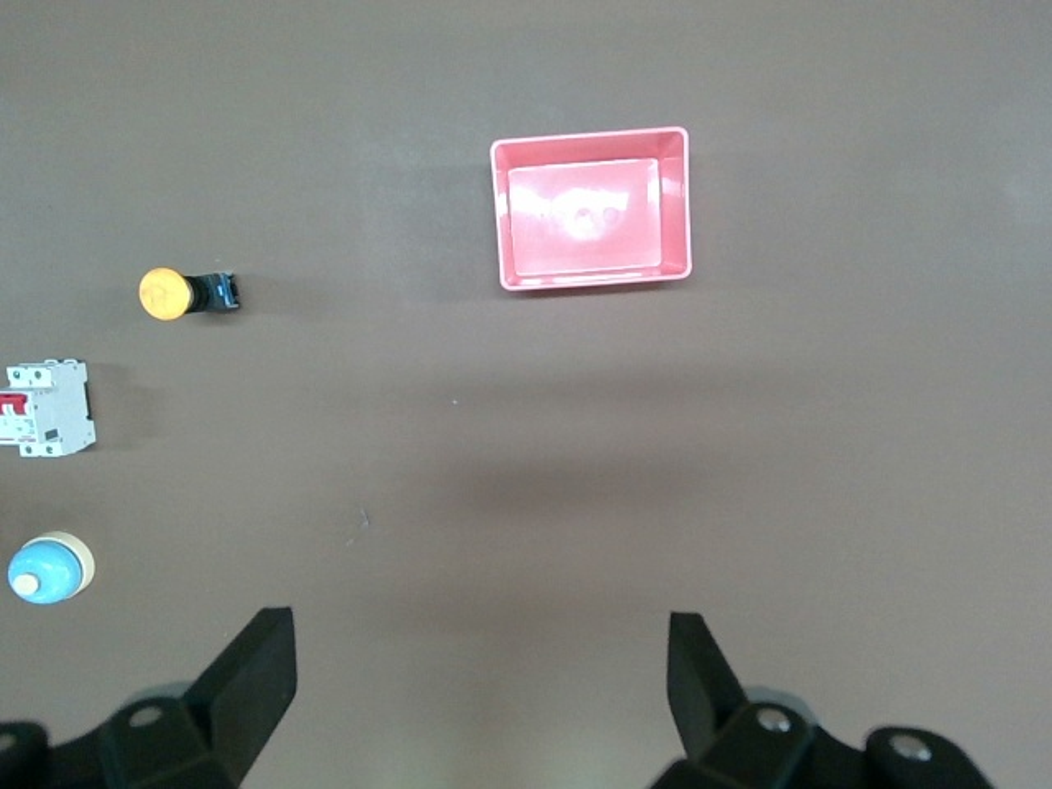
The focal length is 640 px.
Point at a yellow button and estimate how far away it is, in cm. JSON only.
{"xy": [166, 295], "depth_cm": 47.5}
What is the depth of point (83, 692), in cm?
62.3
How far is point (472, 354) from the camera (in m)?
0.560
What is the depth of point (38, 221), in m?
0.540
